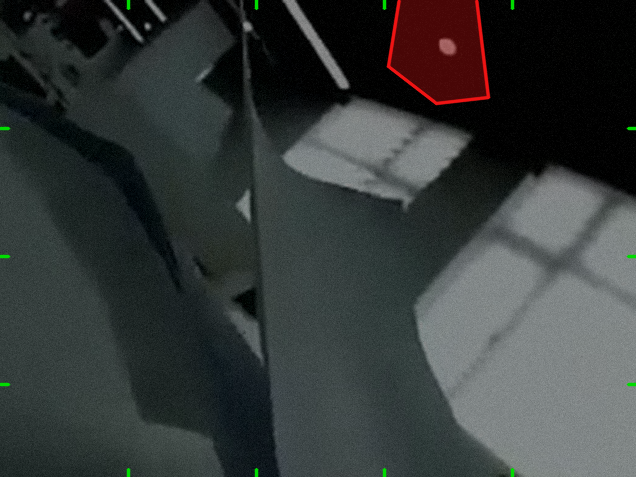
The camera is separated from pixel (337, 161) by 4.62 meters.
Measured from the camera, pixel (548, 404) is 2.43 meters away.
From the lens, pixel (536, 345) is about 2.68 meters away.
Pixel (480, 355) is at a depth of 2.81 meters.
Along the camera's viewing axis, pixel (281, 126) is 5.51 meters out.
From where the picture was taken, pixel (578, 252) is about 2.93 meters away.
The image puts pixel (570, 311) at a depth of 2.71 meters.
